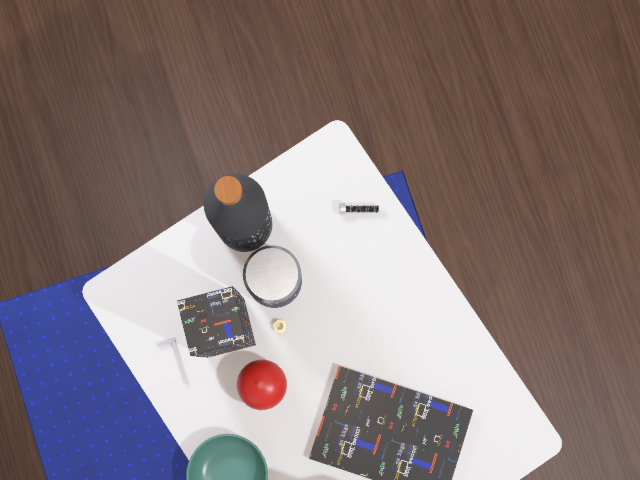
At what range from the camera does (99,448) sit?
59.36 inches

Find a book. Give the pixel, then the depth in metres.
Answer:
[389, 430], 1.497 metres

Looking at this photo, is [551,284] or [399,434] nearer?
[399,434]

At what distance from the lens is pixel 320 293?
1530mm

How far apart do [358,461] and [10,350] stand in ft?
1.61

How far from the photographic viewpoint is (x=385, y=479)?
1490 millimetres

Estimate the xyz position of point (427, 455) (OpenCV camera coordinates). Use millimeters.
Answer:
(142, 285, 1494)

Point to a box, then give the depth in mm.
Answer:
[216,323], 1307 mm

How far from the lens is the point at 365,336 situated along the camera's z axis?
1524 mm

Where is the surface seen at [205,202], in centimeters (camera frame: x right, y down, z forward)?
(-13.7, -4.5, 134.9)

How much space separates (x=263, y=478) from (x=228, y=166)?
1.05m

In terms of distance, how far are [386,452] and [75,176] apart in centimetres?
118.0

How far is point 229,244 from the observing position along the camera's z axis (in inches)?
58.06

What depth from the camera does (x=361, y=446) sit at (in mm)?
1494

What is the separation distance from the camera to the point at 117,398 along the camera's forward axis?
1.51 meters

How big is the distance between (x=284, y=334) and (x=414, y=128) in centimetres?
100.9

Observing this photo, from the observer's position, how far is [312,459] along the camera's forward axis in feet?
4.90

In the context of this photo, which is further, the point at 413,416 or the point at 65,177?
the point at 65,177
